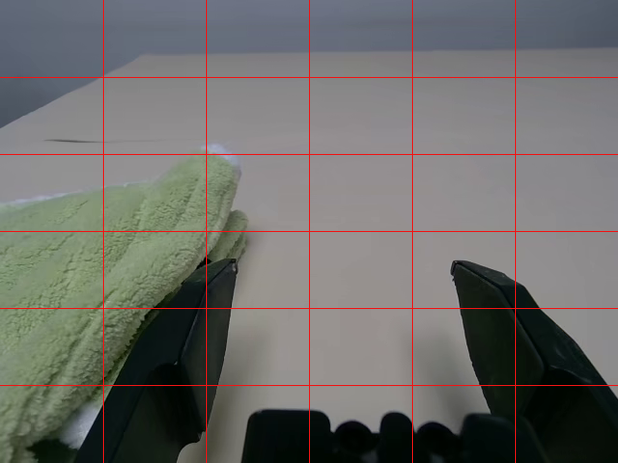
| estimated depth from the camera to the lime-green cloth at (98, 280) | 13 cm |
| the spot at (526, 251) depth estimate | 22 cm |
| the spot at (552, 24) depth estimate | 73 cm |
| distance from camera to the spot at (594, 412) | 7 cm |
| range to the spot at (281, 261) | 22 cm |
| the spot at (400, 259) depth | 22 cm |
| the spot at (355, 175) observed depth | 31 cm |
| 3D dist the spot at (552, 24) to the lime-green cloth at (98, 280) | 91 cm |
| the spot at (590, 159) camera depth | 34 cm |
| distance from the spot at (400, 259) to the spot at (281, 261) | 7 cm |
